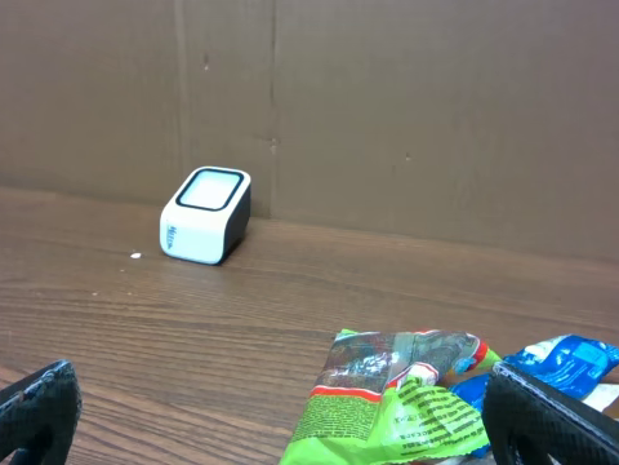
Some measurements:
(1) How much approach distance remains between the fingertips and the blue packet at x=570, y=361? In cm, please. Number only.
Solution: 16.3
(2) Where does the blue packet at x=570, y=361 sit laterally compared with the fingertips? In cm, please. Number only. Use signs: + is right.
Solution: +21.0
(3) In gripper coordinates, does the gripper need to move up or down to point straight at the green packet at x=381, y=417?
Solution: down
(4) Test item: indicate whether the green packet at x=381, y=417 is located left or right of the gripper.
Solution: right
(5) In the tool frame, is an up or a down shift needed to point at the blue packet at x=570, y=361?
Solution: down
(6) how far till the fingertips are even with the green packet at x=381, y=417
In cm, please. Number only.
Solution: 11.2
